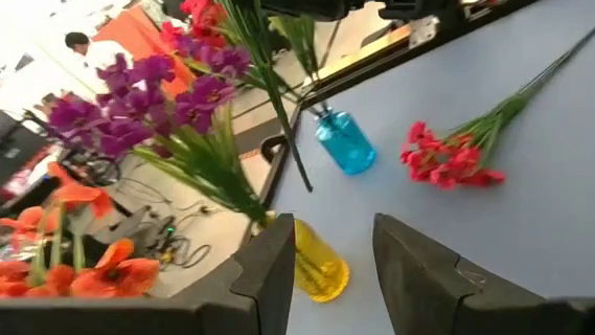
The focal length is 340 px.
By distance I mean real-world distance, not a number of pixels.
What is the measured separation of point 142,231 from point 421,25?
3.128m

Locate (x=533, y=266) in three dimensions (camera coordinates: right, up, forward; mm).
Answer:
(213, -89, 297)

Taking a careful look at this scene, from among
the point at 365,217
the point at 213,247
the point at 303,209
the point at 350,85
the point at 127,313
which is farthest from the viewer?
the point at 213,247

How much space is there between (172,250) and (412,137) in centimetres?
255.2

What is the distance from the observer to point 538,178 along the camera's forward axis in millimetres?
349

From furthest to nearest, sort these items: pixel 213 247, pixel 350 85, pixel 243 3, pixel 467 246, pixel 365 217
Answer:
pixel 213 247
pixel 350 85
pixel 365 217
pixel 467 246
pixel 243 3

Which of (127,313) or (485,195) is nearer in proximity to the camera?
(127,313)

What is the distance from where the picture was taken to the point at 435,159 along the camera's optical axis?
16.19 inches

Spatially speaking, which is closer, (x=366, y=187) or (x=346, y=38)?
(x=366, y=187)

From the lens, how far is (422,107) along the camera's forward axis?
0.551 metres

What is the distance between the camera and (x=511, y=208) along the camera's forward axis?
13.57 inches

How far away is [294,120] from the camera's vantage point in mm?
788

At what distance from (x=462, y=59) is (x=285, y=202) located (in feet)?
1.288

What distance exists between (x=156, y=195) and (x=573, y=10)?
3717 millimetres

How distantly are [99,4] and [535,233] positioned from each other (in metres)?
3.963

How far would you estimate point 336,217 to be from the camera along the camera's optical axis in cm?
50.1

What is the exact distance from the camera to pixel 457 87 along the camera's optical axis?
53.1 centimetres

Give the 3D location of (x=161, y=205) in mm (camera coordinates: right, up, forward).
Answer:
(-1335, -376, 3345)

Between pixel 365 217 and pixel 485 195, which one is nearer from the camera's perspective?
pixel 485 195

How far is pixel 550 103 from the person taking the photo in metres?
0.404

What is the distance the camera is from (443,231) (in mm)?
375

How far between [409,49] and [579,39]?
0.941ft

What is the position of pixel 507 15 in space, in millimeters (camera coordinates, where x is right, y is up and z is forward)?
(366, 265, 578)
